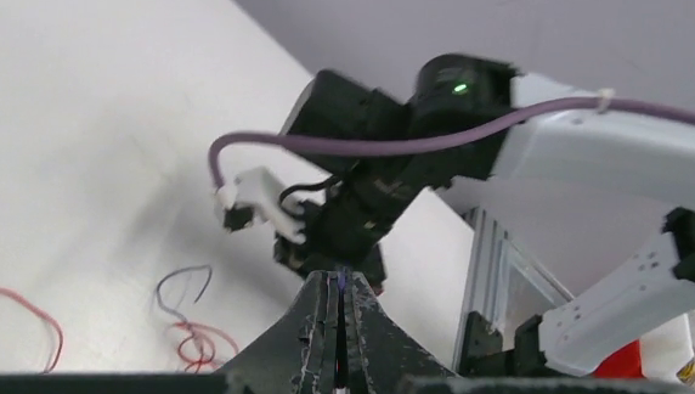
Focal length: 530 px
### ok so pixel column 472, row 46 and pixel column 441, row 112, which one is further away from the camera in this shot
pixel column 472, row 46

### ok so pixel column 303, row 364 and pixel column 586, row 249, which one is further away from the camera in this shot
pixel column 586, row 249

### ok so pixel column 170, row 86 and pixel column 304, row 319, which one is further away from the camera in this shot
pixel column 170, row 86

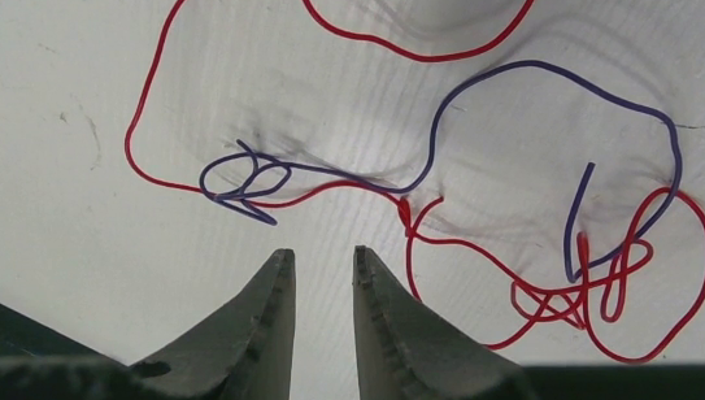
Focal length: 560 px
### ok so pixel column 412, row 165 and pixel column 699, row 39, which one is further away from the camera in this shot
pixel column 412, row 165

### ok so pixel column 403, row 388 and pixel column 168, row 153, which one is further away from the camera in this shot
pixel column 168, row 153

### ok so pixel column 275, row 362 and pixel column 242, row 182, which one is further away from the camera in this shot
pixel column 242, row 182

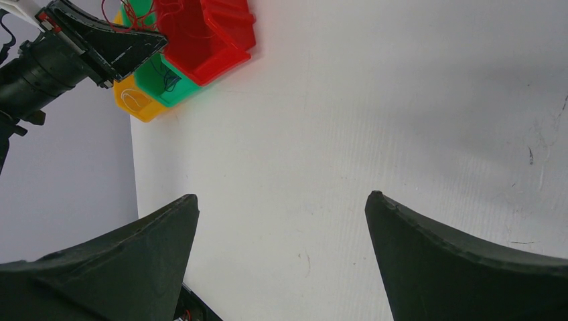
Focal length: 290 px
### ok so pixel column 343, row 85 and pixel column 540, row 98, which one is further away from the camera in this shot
pixel column 343, row 85

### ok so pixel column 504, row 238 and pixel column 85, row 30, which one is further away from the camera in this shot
pixel column 85, row 30

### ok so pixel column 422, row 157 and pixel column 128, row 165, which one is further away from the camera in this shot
pixel column 128, row 165

